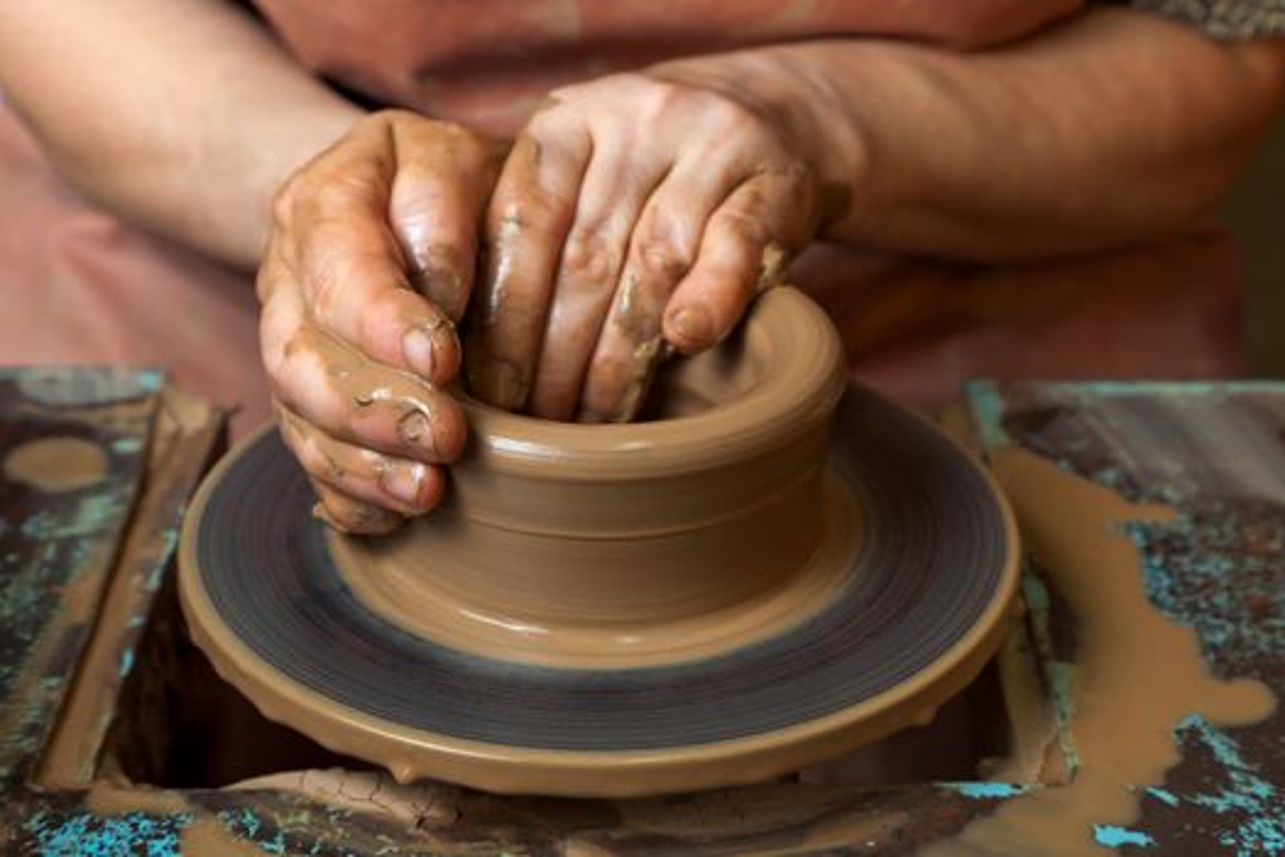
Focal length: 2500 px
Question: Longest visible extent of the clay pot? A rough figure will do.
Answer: I'd put the clay pot at 174 mm.

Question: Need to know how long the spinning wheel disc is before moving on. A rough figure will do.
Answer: Around 278 mm, longest side.

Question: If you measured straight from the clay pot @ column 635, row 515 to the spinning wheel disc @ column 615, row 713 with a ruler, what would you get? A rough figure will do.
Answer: Roughly 69 mm in a straight line.

